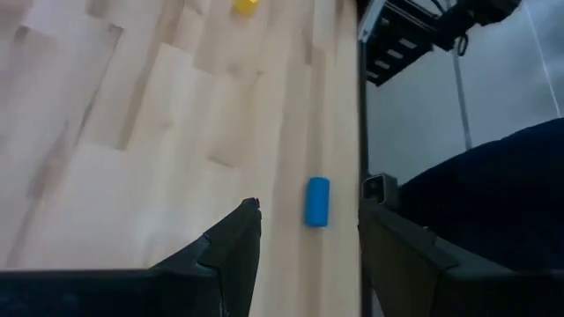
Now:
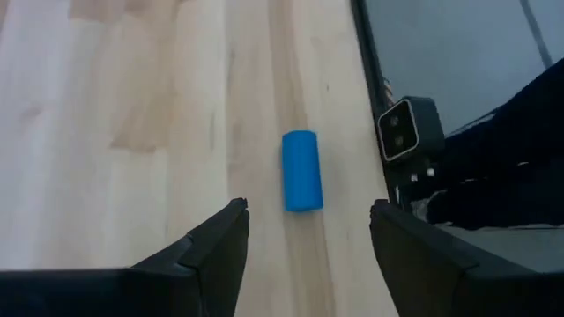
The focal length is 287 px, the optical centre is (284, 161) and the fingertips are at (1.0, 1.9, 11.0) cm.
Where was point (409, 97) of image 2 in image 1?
[384, 173]
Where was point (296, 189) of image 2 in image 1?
[315, 212]
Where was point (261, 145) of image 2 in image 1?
[293, 180]
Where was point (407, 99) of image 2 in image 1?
[383, 175]
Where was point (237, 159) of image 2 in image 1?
[279, 185]
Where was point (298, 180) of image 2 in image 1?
[317, 207]
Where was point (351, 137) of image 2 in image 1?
[346, 188]
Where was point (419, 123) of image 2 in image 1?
[387, 190]
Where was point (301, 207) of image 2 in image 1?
[315, 223]
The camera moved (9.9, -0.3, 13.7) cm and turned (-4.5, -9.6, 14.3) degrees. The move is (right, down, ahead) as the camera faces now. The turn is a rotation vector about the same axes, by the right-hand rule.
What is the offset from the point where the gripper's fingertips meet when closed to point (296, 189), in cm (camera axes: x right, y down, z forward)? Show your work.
In image 1: (315, 212)
Lens distortion: small
With the camera's turn undone = (315, 212) rotated by (4.5, 9.6, -14.3) degrees = (373, 175)
Disparity in x = 373 - 296 = 77 px
Pixels from centre = 373 - 284 = 89 px
Depth = (focal length × move right - pixels from centre × move ahead) / disparity = (287 × 9.9 - 89 × 13.7) / 77 = (2841.3 - 1219.3) / 77 = 1622 / 77 = 21.1 cm
Right of the camera = (x - centre x) × depth / focal length = (296 - 284) × 21.1 / 287 = 0.9 cm
Down from the camera = (y - centre y) × depth / focal length = (189 - 161) × 21.1 / 287 = 2.1 cm
Offset = (right, down, depth) - fingertips = (0.9, 2.1, 21.1) - (1.0, 1.9, 11.0) = (-0.1, 0.2, 10.1) cm
If I closed now, would that point be between the fingertips? no
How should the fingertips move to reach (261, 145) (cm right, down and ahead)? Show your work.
In image 1: (293, 180)
Lens distortion: small
With the camera's turn undone = (293, 180) rotated by (4.5, 9.6, -14.3) degrees = (343, 149)
Disparity in x = 343 - 261 = 82 px
Pixels from centre = 343 - 284 = 59 px
Depth = (focal length × move right - pixels from centre × move ahead) / disparity = (287 × 9.9 - 59 × 13.7) / 82 = (2841.3 - 808.3) / 82 = 2033 / 82 = 24.8 cm
Right of the camera = (x - centre x) × depth / focal length = (261 - 284) × 24.8 / 287 = -2.0 cm
Down from the camera = (y - centre y) × depth / focal length = (145 - 161) × 24.8 / 287 = -1.4 cm
Offset = (right, down, depth) - fingertips = (-2.0, -1.4, 24.8) - (1.0, 1.9, 11.0) = (-3.0, -3.3, 13.8) cm
If I closed now, would that point be between the fingertips? no
